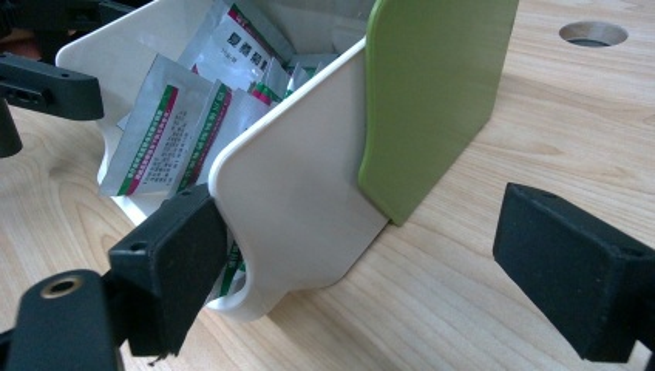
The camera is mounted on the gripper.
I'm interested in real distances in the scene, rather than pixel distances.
Query: How long would a straight line from the spot at (555, 251) to the spot at (609, 207) be?
Result: roughly 14.6 cm
Query: From where the camera stands, is the box at pixel (294, 209) or the spot at (121, 237) closer?
Result: The box at pixel (294, 209) is the nearer one.
Query: What is the distance between the camera and the spot at (183, 159)?
Result: Approximately 16.2 cm.
Query: The spot at (544, 228): more than 6 cm from the lens or not? (yes/no)
Result: Yes
Query: how far away is the spot at (345, 104) from the camera in this shot
Result: I'd say 9.7 cm.
Query: Not the pixel distance, the real one: how far is the spot at (156, 64) from the box at pixel (294, 209)?
Result: Roughly 10.0 cm in a straight line.
